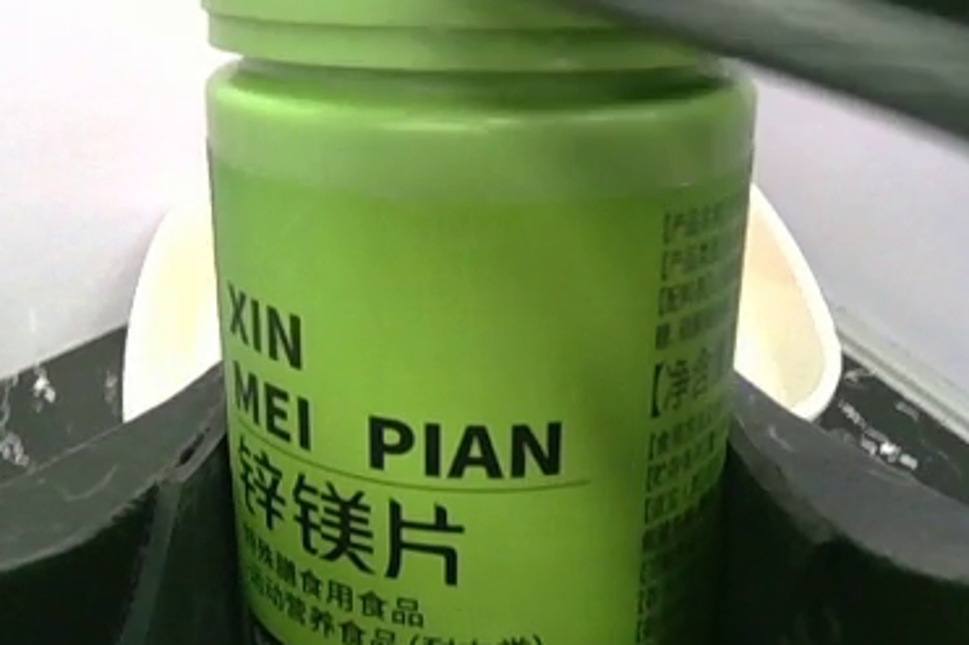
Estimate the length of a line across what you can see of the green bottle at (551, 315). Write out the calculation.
Actual span: about 4.3 cm
Endpoints: (220, 315), (735, 315)
Span in pixels = 735 - 220 = 515 px
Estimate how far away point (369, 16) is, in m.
0.068
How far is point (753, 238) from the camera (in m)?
0.772
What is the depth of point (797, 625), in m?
0.078
